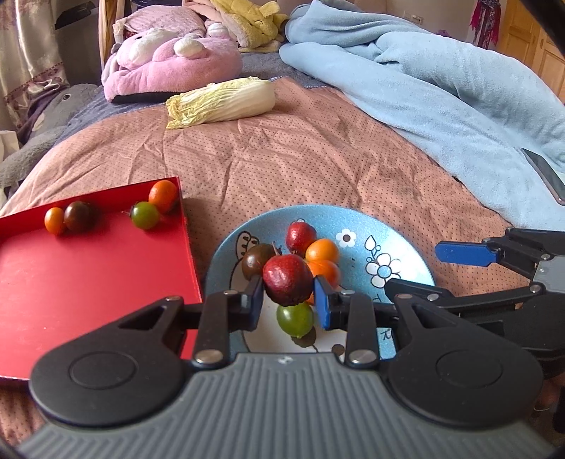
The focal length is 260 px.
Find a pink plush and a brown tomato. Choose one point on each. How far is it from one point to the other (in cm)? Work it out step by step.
Pink plush: at (170, 64), depth ≈ 46.6 cm
Brown tomato: at (256, 259), depth ≈ 22.3 cm
Difference across the image ≈ 43.9 cm
Depth difference = 46.6 - 22.3 = 24.3 cm
Total distance = sqrt(difference across the image^2 + depth difference^2) = sqrt(43.9^2 + 24.3^2) = 50.2 cm
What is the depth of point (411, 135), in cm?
41.9
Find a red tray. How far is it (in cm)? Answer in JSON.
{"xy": [88, 275], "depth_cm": 21.0}
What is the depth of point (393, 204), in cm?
31.2
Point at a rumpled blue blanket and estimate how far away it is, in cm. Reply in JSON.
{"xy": [441, 84], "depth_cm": 44.6}
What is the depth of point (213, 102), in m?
0.427
